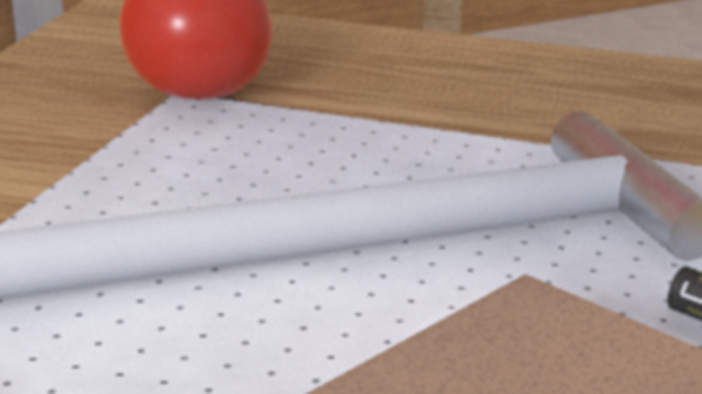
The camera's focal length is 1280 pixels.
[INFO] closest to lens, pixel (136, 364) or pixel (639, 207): pixel (136, 364)
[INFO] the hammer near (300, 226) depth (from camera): 20.3 inches
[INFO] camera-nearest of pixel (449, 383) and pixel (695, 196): pixel (449, 383)
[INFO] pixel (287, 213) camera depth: 20.3 inches
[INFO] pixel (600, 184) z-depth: 21.8 inches
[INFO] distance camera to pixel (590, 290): 19.9 inches
